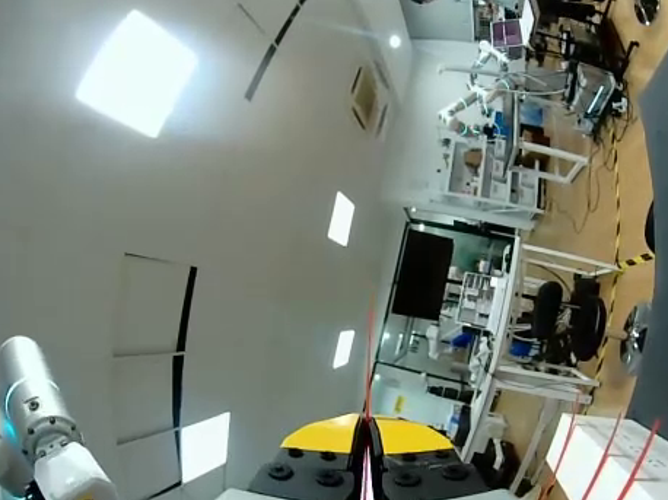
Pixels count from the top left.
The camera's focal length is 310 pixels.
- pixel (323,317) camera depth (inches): 152.9
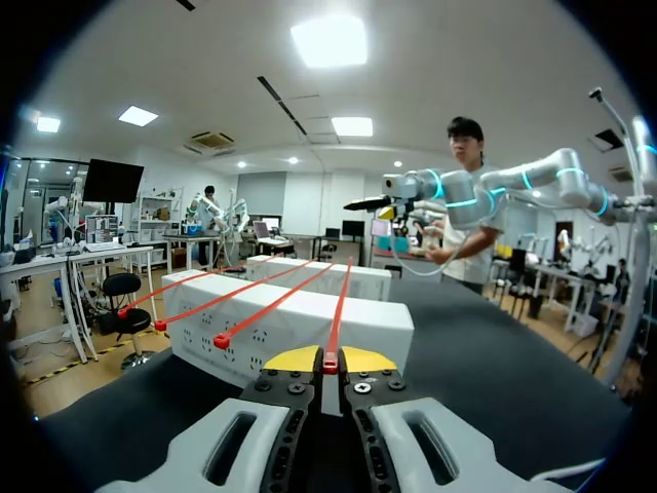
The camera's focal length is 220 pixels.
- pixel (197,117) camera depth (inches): 93.3
